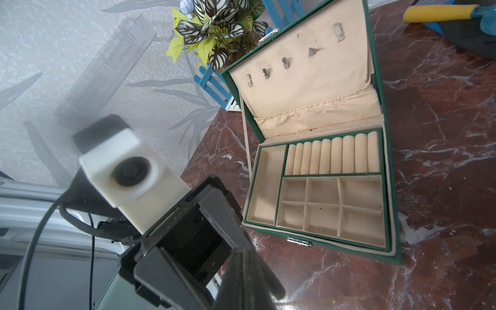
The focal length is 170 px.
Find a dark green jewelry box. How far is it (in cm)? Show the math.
Location: (317, 100)
Opposite edges: (258, 147), (387, 128)
Apparent span = sqrt((387 - 258)^2 + (147 - 128)^2) = 130 px
Actual span: about 22.5 cm
Distance = focal length * actual span / apparent span = 170 * 22.5 / 130 = 29.4 cm
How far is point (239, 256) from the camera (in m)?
0.08
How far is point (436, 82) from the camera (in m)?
0.28
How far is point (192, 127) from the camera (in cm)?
76.2
